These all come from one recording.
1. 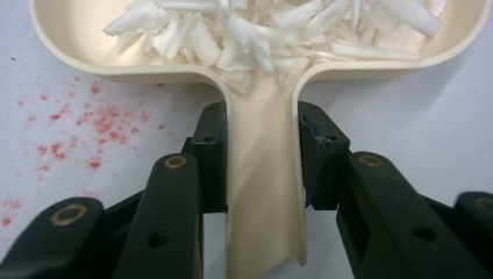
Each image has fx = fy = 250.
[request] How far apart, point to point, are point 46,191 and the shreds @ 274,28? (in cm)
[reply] 13.1 cm.
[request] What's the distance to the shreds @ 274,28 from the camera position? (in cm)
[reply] 9.5 cm.
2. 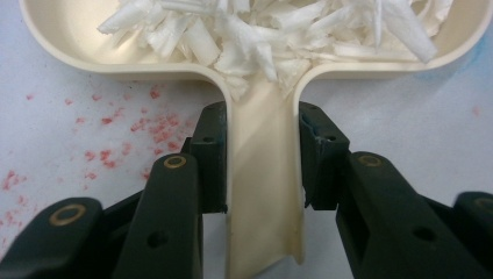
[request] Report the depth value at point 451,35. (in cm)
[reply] 9.6 cm.
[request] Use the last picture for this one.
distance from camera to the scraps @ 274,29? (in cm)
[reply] 9.3 cm.
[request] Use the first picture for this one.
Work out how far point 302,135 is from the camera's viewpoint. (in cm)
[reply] 8.8 cm.
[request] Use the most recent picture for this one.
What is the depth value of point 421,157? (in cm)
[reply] 11.3 cm.
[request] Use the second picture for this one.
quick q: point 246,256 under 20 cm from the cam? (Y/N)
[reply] Y.
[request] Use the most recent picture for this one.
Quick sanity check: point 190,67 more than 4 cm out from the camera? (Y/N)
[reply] Y.
